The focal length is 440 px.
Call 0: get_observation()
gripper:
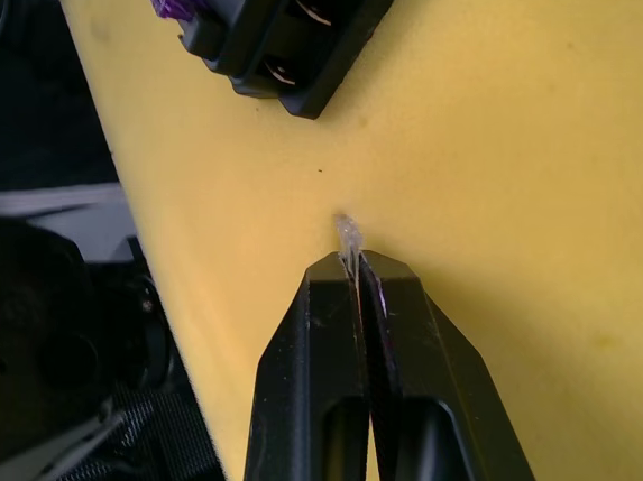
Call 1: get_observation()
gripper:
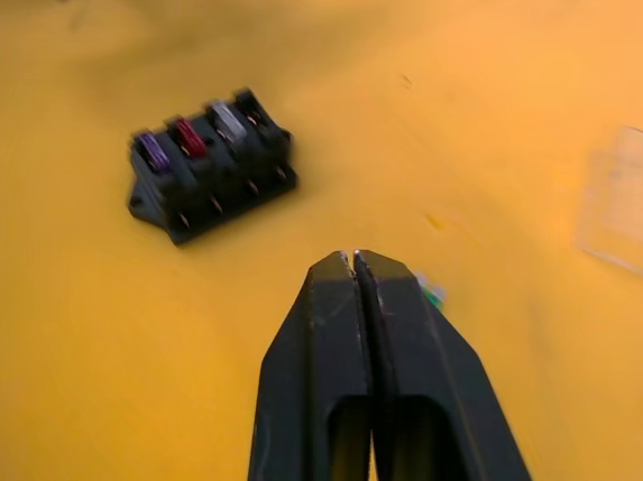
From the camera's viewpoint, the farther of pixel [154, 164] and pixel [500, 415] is pixel [154, 164].
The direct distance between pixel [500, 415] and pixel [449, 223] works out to 15.9 cm.
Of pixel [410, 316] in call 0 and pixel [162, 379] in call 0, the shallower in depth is pixel [410, 316] in call 0.
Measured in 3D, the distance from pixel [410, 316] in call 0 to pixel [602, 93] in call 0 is 4.6 cm.
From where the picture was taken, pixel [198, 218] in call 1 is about 19.0 cm away.
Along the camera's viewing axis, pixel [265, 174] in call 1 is 19.9 cm out.
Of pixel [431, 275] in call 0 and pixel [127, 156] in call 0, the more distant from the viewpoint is pixel [127, 156] in call 0.
